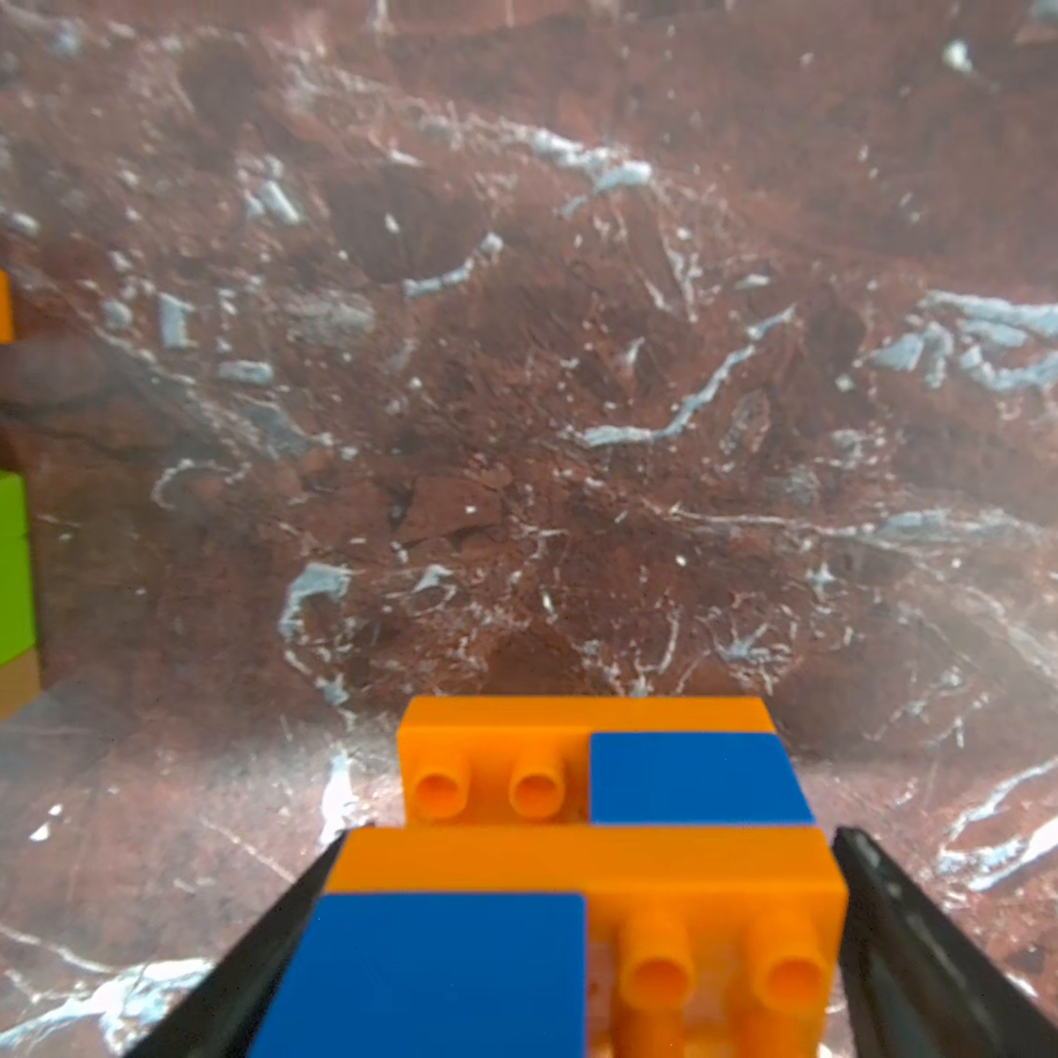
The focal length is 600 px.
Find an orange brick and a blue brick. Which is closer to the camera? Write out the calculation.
Orange brick: pixel (493, 755), depth ≈ 9.9 cm
Blue brick: pixel (428, 975), depth ≈ 6.2 cm
Comparison: 6.2 < 9.9
Closer to the camera: blue brick
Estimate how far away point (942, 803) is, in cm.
11.7
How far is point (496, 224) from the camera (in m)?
0.087
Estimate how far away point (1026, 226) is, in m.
0.088
